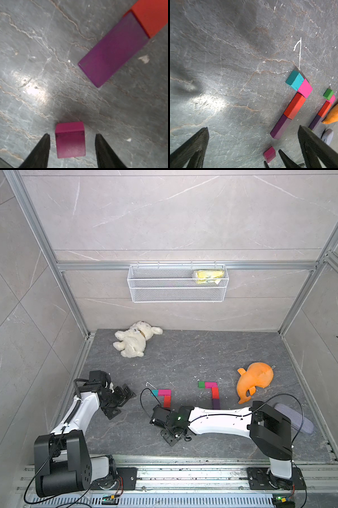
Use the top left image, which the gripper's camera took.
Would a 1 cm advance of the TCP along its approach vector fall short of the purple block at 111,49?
Yes.

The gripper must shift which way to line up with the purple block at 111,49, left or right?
Right.

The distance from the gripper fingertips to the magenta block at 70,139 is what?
Approximately 5 mm.

